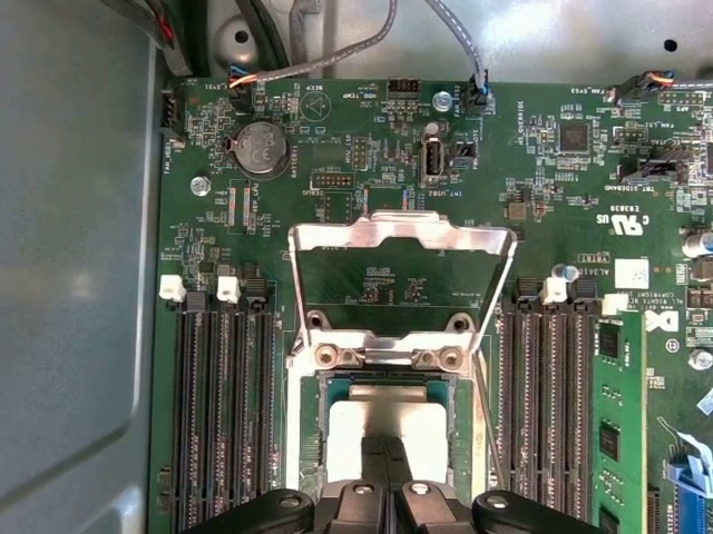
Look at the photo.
**Question:** Looking through the camera, how would the white sticker at pixel 630,272 have to move, left/right, up/down and forward/back, to end up at the motherboard at pixel 568,303? Answer in centimeters. Use signs: + is right and up and forward.
**Answer:** -3.0, -1.1, -1.2

**Question:** Would the white sticker turn out narrow enough for fingers spreading to 3 cm? (Y/N)
**Answer:** Y

